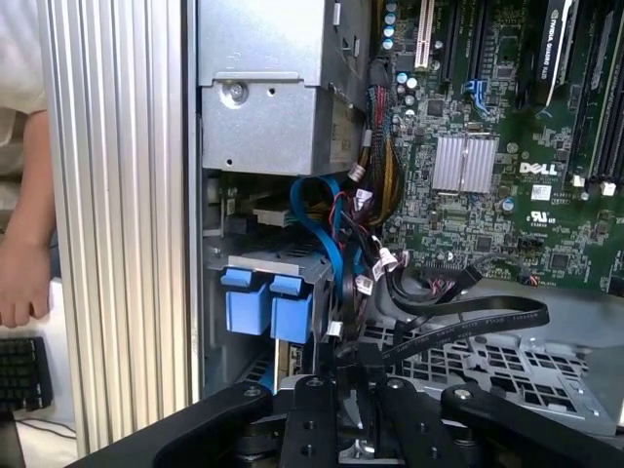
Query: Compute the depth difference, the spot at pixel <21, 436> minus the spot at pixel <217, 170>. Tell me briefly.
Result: My estimate is 44.6 cm.
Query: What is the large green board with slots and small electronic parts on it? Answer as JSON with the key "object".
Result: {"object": "computer motherboard"}
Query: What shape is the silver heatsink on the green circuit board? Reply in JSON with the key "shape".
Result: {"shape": "square"}
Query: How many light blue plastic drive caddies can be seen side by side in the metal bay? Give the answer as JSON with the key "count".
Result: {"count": 2}
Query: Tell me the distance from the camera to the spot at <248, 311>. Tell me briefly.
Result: About 23.0 cm from the camera.
